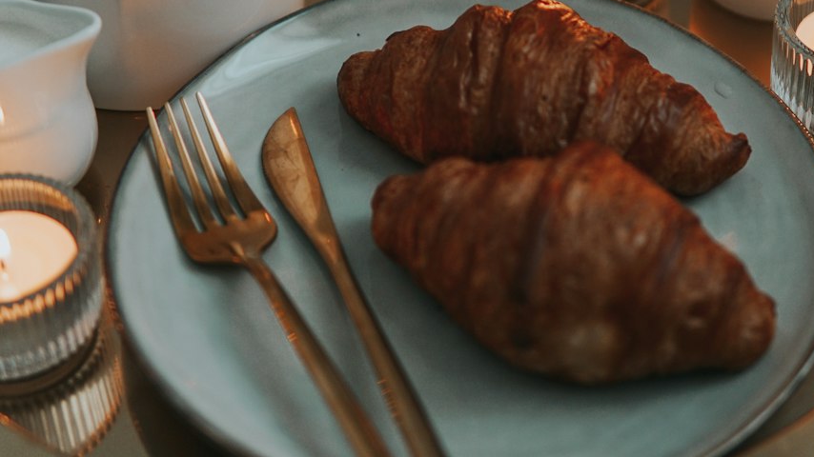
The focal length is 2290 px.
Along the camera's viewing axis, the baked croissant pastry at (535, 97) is 669 mm out.
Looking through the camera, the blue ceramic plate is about 637 mm away.
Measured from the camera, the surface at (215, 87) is 712 mm away.
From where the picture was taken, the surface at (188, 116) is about 690 mm away.
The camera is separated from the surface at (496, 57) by 680 mm.
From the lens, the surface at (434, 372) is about 635 mm away.
